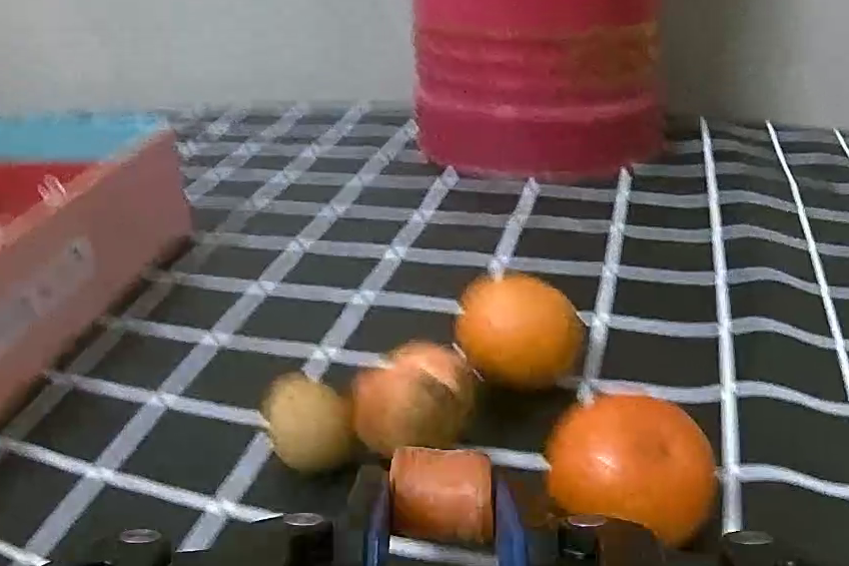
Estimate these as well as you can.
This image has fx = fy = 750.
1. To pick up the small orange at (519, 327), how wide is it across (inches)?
It's about 1.5 inches across.
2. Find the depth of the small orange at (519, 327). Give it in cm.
Roughly 22.3 centimetres.
